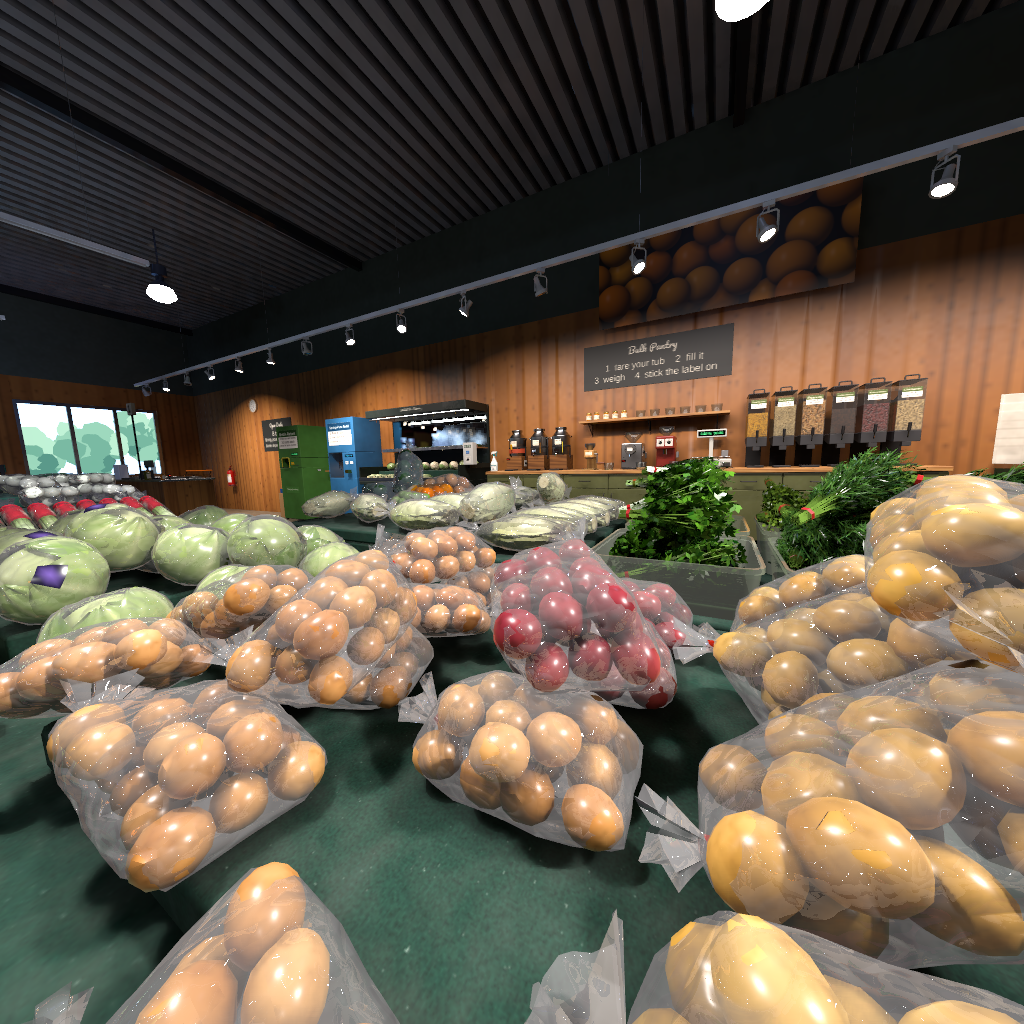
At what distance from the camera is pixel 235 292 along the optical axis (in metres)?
7.587

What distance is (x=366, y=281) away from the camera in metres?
6.588

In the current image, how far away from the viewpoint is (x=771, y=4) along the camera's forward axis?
2.989 metres

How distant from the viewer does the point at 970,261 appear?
10.751 feet

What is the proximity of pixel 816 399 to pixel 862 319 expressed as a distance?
93.3 centimetres

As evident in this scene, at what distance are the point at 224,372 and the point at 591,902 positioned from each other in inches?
466.97

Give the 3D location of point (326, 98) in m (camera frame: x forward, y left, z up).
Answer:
(3.638, 1.794, 3.999)

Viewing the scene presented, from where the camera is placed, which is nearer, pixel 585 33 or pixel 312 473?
pixel 585 33

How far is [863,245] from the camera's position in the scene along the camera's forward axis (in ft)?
11.746

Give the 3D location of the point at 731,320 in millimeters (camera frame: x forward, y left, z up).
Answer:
(4149, -2421, 2112)

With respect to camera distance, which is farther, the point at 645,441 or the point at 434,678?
the point at 645,441

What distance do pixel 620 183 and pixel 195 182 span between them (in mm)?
5077

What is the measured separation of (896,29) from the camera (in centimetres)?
321.7

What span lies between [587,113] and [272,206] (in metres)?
4.227

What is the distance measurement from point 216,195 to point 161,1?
6.979 feet

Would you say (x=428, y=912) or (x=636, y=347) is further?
(x=636, y=347)

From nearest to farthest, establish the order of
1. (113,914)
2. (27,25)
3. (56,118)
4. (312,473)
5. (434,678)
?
(113,914)
(434,678)
(27,25)
(56,118)
(312,473)

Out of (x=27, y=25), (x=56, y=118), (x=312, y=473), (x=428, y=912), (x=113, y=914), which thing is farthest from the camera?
(x=312, y=473)

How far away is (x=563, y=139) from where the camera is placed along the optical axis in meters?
4.175

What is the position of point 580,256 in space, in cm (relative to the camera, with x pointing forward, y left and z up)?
(318.7, -58.0, 216.5)

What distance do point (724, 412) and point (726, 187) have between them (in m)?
2.389

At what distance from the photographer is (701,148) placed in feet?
13.388

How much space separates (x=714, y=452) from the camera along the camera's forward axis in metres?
4.389
